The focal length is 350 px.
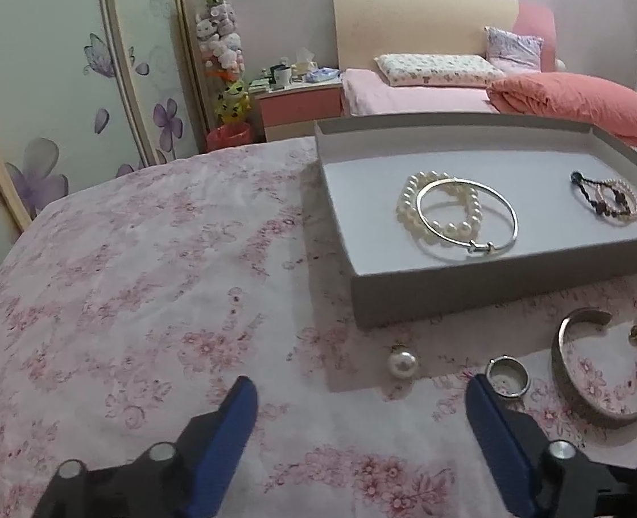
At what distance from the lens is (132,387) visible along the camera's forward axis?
0.502 ft

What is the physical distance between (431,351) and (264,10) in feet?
7.217

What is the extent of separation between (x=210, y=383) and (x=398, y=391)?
0.086m

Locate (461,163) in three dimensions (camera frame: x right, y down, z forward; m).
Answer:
(0.122, -0.086, 0.281)

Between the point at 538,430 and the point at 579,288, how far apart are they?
13.6cm

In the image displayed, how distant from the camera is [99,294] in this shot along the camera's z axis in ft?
0.696

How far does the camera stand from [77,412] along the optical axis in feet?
0.468

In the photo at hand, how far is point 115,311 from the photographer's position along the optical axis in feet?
0.645

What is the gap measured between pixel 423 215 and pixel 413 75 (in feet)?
5.351

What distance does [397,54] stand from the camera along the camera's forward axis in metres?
1.780

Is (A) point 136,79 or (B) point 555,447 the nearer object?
(B) point 555,447

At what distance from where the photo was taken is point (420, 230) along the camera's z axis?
21.3 centimetres

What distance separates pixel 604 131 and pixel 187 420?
0.463m

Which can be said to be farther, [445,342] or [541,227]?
[541,227]

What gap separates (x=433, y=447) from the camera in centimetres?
11.5

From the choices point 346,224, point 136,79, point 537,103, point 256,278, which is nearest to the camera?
point 256,278

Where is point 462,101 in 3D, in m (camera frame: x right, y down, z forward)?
(0.614, -0.719, 1.352)

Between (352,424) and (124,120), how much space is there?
1.462 meters

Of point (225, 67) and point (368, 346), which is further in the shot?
point (225, 67)

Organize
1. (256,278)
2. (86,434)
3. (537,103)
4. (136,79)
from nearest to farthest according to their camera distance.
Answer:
(86,434), (256,278), (537,103), (136,79)

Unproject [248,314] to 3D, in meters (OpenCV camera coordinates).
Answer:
(-0.037, 0.028, 0.180)

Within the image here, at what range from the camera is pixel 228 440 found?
85mm

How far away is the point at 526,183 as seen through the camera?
0.252 metres
